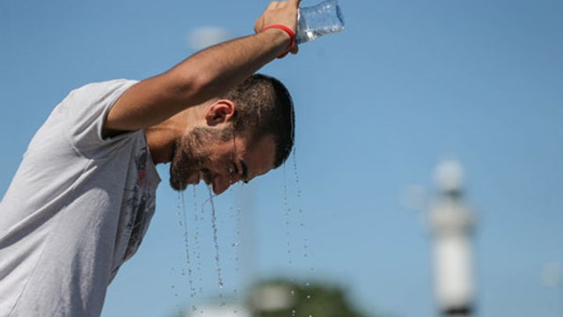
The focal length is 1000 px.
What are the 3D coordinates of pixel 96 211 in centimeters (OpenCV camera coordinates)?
(-79, 23, 426)

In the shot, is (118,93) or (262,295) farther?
(262,295)

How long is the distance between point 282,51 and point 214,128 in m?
0.62

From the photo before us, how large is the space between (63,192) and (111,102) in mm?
439

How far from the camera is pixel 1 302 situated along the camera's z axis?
4.19 m

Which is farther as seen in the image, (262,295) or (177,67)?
(262,295)

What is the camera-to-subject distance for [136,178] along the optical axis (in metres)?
4.47

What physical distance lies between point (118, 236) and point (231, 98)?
0.88 m

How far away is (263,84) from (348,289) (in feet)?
242

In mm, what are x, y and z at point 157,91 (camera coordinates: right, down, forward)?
(-499, -270, 3998)

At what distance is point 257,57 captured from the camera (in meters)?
4.16

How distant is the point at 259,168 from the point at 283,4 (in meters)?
0.84

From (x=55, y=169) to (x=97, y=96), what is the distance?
0.36 metres

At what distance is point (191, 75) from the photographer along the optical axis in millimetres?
3984

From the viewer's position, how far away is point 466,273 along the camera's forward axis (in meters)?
51.2

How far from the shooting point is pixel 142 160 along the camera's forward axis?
450cm

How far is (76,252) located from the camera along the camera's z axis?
421cm

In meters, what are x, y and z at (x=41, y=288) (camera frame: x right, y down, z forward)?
(-1.00, 0.54, 4.17)

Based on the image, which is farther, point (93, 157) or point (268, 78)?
point (268, 78)

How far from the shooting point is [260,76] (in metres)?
5.00

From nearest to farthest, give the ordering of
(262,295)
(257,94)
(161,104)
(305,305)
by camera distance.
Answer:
1. (161,104)
2. (257,94)
3. (262,295)
4. (305,305)

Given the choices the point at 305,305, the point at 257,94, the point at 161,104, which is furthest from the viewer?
the point at 305,305

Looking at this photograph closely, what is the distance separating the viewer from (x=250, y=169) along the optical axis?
16.0 ft
